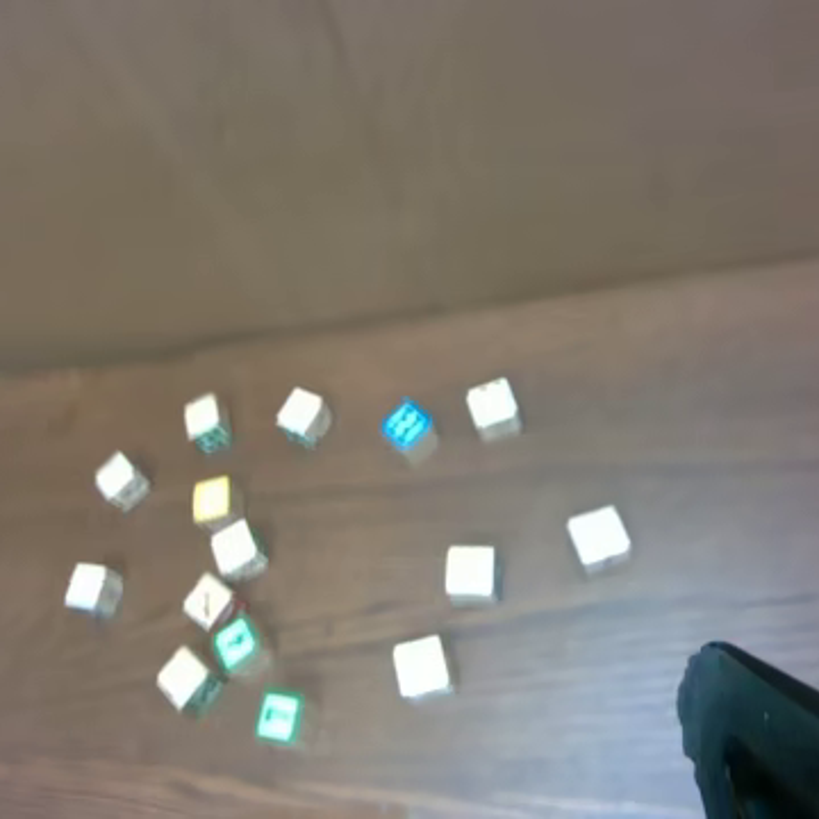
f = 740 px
In the pointing direction, the distance still to close between the jaws and the whitish cube at (597, 526) is 32.2 centimeters.
In the pointing direction, the distance still to close between the jaws and the green-bordered cube at (283, 704) is 28.5 centimeters.
To bring the tool in line with the green-bordered cube at (283, 704), nudge it left.
In this image, the whitish cube at (597, 526) sits on the gripper's right.
